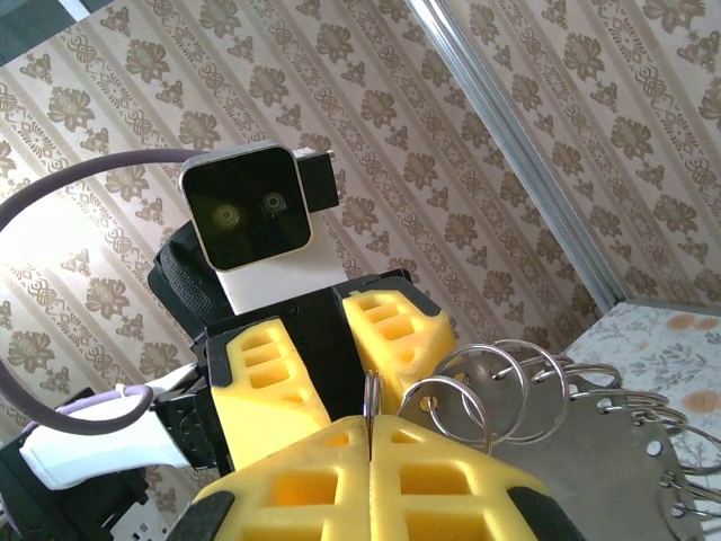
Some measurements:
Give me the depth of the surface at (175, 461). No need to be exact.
30 cm.

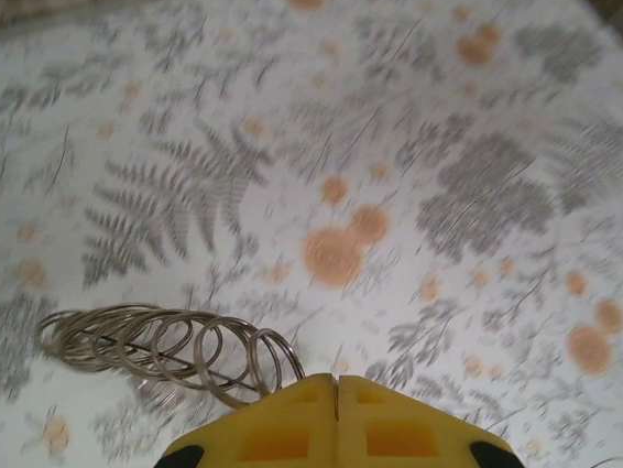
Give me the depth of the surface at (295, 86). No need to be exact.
37 cm.

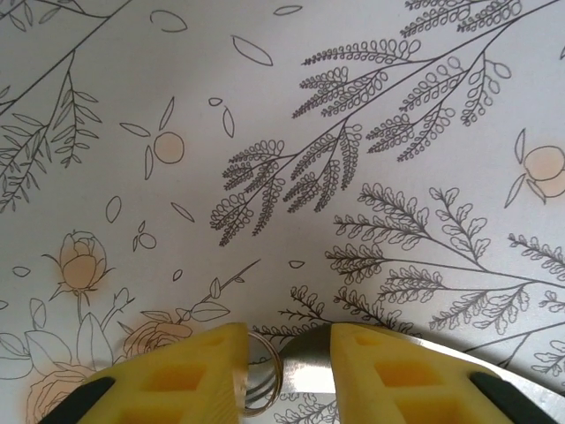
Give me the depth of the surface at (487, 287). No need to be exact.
9 cm.

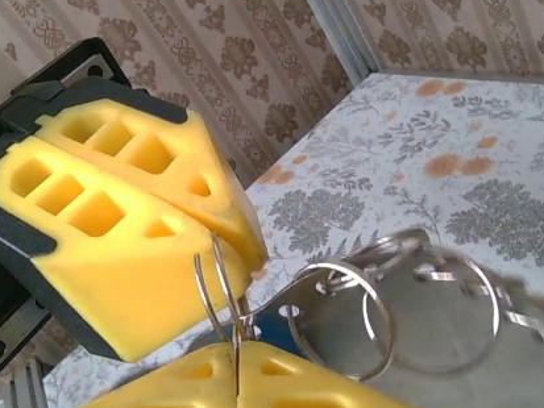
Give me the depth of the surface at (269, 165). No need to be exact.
90 cm.

